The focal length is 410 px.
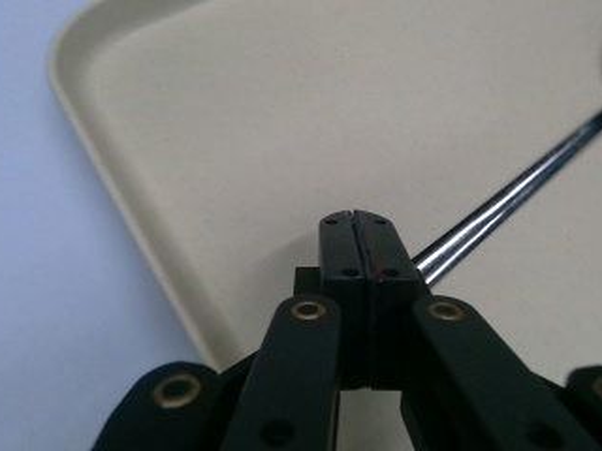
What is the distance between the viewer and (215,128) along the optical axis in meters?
0.137

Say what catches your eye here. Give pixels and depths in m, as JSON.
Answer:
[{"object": "cream tray", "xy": [224, 121], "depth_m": 0.138}]

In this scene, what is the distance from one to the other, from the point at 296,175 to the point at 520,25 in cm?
11.3

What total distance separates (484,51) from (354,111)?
59 mm

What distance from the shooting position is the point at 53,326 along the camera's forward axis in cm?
11.1

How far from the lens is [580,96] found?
14.4 centimetres

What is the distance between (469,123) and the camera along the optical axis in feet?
0.453

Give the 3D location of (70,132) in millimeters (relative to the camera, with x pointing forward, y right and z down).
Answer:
(140, -78, -32)

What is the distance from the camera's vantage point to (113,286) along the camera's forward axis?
4.57 inches

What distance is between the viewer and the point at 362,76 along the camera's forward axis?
147 millimetres

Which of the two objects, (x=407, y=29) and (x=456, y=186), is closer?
(x=456, y=186)

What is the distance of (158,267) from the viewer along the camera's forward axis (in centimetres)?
10.3

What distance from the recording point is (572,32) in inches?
6.20

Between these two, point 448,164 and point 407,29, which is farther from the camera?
point 407,29

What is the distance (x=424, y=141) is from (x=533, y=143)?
0.037 m

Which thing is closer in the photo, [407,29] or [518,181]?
[518,181]

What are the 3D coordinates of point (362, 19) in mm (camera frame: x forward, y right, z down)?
(159, 24, -81)

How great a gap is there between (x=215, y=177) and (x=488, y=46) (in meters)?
0.115
